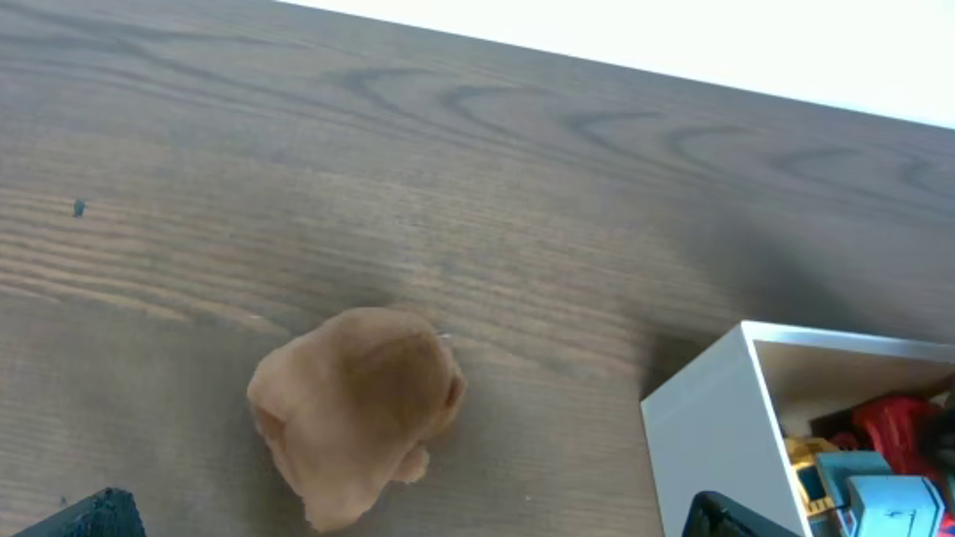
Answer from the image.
Jaw opening for the brown plush toy? -> approximately 9.7 cm
